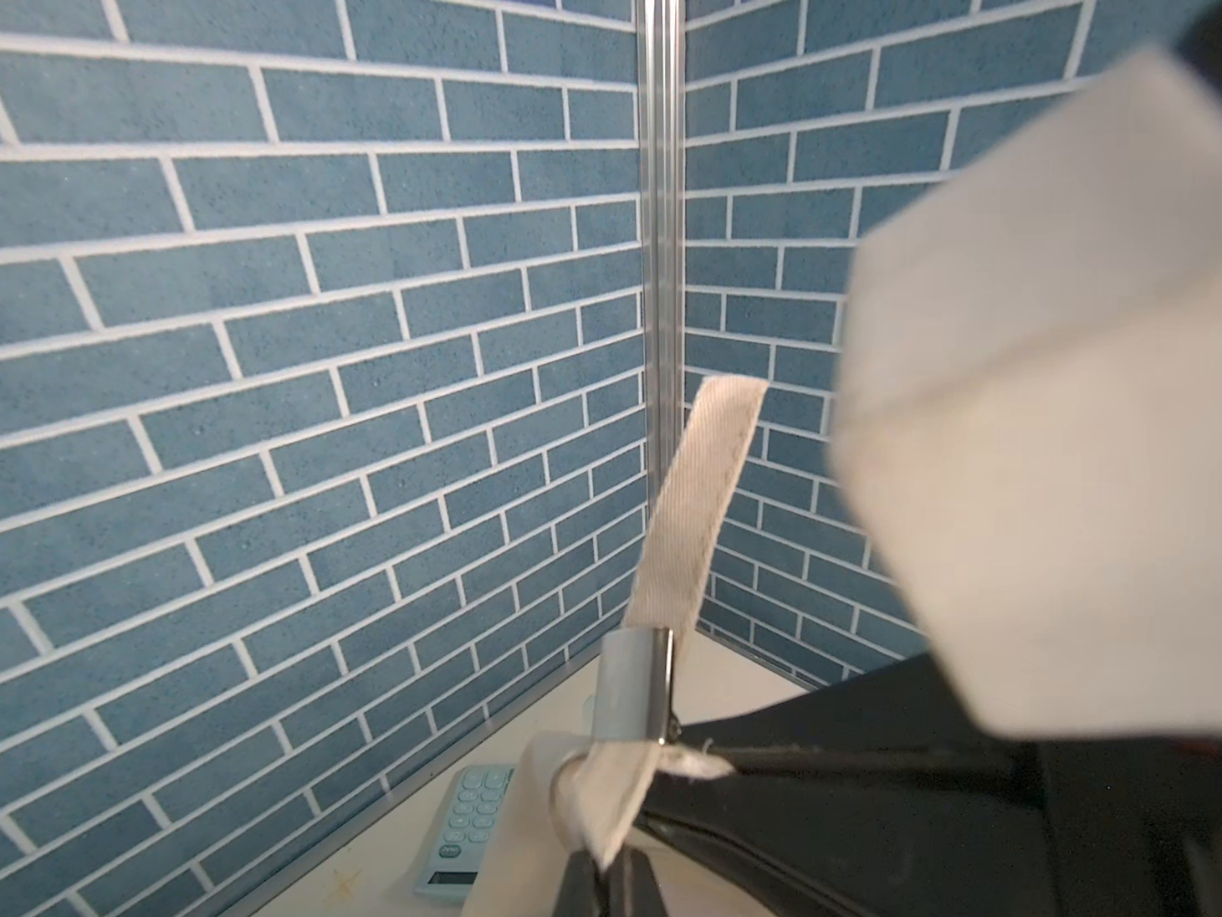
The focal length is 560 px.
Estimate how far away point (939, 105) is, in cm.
41.2
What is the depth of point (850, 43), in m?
0.44
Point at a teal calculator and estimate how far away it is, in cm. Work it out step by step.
Pixel: (466, 817)
Opposite edges: (439, 900), (487, 764)
Apparent size = √((487 - 439)² + (900 - 764)²) = 144 px
Actual size ≈ 12.3 cm
Distance = focal length × actual size / apparent size = 560 × 12.3 / 144 = 47.8 cm
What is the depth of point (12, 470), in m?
0.32
